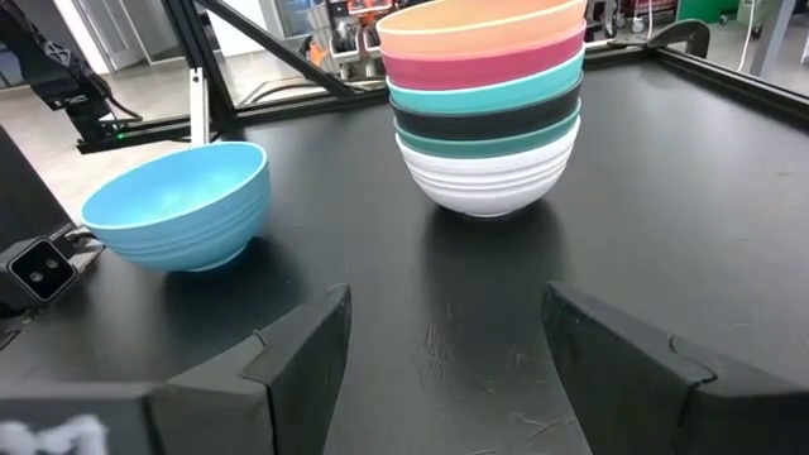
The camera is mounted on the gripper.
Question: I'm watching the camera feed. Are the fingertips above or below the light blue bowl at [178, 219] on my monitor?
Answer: Below.

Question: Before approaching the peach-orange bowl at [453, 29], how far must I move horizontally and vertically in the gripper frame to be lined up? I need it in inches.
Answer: 0.6 inches to the right and 3.2 inches up.

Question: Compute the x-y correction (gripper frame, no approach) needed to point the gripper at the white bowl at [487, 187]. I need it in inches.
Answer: 1.9 inches to the right and 0.8 inches down.

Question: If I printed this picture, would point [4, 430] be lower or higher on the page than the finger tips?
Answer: Lower.

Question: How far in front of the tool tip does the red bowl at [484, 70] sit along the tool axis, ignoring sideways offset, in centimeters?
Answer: 16.8 centimeters.

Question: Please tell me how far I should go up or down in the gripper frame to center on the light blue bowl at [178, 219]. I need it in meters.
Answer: 0.040 meters down.

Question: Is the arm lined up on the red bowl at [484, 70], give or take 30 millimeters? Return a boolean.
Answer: False

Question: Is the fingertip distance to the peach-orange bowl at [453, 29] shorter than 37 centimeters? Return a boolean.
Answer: True

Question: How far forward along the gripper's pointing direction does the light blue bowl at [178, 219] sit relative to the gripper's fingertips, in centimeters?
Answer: 17.8 centimeters.

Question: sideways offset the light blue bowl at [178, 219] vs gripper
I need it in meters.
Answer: 0.174 meters to the left.

